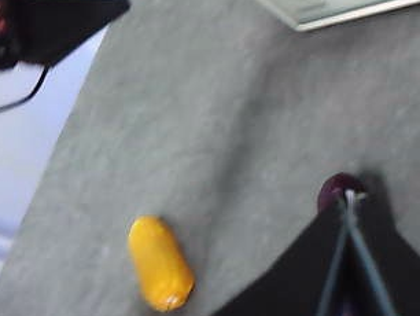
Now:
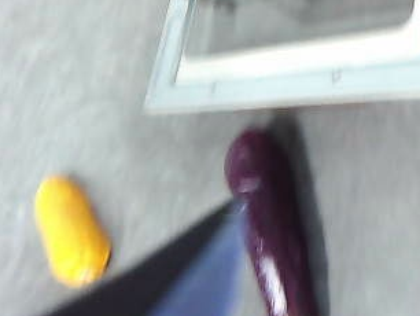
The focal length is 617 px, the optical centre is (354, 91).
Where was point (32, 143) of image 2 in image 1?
[124, 191]
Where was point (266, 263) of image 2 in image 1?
hidden
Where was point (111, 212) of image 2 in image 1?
[197, 250]
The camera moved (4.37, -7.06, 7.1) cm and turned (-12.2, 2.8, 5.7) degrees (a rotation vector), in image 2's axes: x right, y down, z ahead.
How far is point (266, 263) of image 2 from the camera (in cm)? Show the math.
Same point in image 1: hidden, so can't triangulate
Estimated depth ≈ 41.9 cm
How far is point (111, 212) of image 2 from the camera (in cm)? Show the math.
Same point in image 1: (197, 250)
Lens distortion: small
With the camera's turn undone = (197, 250) rotated by (12.2, -2.8, -5.7) degrees = (180, 132)
Shift in y = 132 - 212 = -80 px
Pixels from centre = 132 - 91 = 41 px
Depth = (focal length × move down - pixels from centre × move ahead) / shift = (617 × (-7.06) - 41 × 7.1) / (-80) = (-4356.02 - 291.1) / (-80) = -4647.12 / (-80) = 58.1 cm
